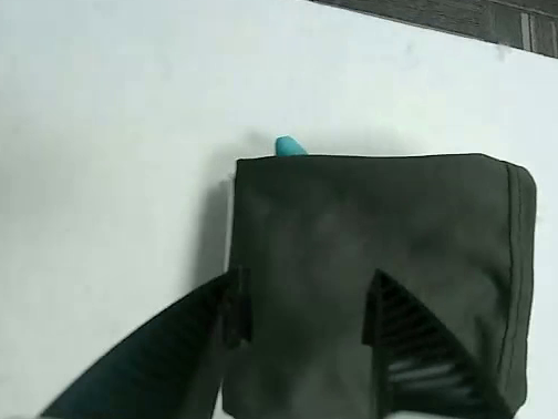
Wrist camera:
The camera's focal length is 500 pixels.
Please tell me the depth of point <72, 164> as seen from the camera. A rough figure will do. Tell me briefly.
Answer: The camera is 31 cm from point <72, 164>.
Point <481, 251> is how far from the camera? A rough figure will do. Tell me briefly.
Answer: About 27 cm from the camera.
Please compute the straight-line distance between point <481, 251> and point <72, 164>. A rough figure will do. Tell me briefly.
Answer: Straight line: 25 cm.
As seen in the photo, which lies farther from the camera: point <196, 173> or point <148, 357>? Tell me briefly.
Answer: Point <196, 173> is farther.
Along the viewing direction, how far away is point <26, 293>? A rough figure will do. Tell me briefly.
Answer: 29 cm or so.
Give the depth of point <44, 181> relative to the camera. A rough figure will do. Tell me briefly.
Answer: Its depth is about 31 cm.
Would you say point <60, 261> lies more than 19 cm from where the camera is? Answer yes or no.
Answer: yes
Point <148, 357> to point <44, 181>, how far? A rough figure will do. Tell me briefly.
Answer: It's about 24 cm.
